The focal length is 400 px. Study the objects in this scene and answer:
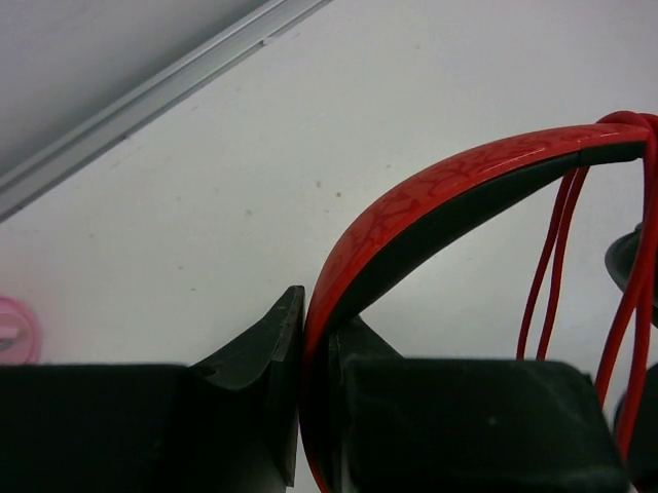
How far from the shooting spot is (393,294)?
1.532 feet

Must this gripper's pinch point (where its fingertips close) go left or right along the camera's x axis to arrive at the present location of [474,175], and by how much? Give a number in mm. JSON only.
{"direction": "right", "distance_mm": 38}

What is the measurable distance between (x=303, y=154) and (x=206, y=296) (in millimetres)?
201

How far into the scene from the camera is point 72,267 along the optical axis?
44.8cm

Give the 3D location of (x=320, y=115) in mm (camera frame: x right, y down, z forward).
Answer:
(-14, -166, 489)

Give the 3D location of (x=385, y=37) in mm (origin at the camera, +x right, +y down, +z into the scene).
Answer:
(68, -273, 507)

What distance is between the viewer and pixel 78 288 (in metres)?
0.445

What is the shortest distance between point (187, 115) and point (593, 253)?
1.710 ft

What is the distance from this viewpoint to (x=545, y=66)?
515 mm

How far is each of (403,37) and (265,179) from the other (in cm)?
25.5

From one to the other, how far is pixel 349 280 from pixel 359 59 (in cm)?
47.5

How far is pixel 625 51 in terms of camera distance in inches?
20.66

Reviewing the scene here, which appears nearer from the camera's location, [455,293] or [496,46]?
[455,293]

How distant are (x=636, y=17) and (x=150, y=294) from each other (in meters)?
0.714

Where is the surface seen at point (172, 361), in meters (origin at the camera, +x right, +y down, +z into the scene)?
(-0.177, 0.121, 0.442)

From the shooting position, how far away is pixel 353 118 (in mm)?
491

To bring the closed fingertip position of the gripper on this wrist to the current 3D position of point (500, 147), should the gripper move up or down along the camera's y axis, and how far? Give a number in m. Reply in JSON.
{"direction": "up", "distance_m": 0.042}

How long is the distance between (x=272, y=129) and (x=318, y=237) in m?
0.142

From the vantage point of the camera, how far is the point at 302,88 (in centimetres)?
49.2

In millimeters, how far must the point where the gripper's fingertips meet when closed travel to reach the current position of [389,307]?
327

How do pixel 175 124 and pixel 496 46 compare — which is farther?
pixel 496 46

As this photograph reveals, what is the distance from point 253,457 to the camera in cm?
6.3

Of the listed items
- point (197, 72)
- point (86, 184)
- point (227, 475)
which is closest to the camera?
point (227, 475)

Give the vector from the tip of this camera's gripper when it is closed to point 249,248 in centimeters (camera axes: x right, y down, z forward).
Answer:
(-8.9, -2.1, 31.4)

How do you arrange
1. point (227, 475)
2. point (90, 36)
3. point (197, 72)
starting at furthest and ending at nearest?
point (197, 72) > point (90, 36) > point (227, 475)

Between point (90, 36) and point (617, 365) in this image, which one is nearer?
point (90, 36)

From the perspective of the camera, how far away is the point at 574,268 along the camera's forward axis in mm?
484
